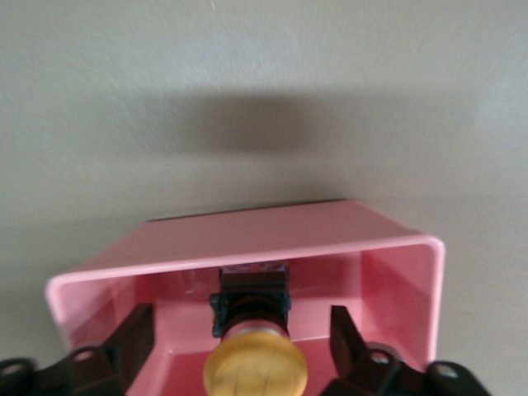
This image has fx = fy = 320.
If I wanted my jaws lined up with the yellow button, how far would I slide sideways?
Right: 0.2 inches
